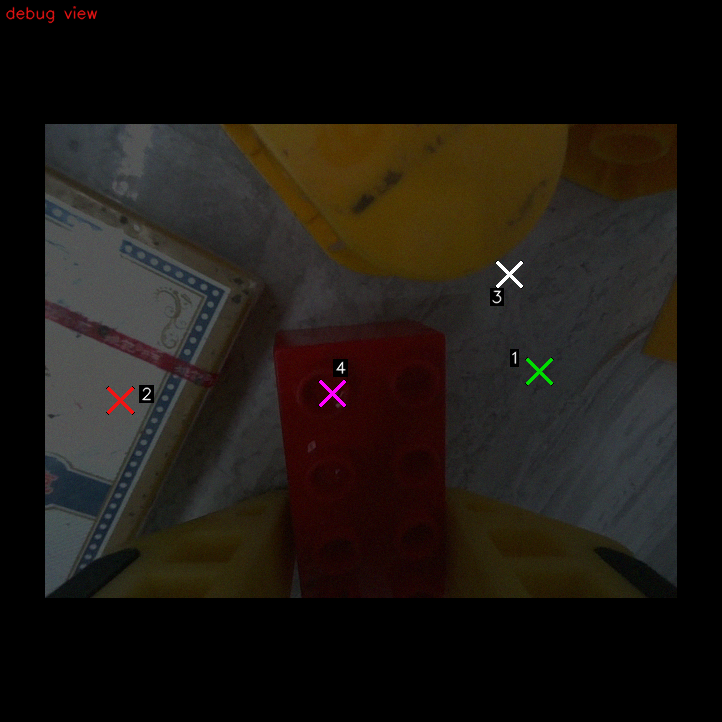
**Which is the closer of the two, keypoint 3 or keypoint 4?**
Keypoint 4.

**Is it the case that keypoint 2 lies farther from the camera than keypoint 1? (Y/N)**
N.

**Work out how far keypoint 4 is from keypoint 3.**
5.2 cm.

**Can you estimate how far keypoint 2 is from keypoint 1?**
9.3 cm.

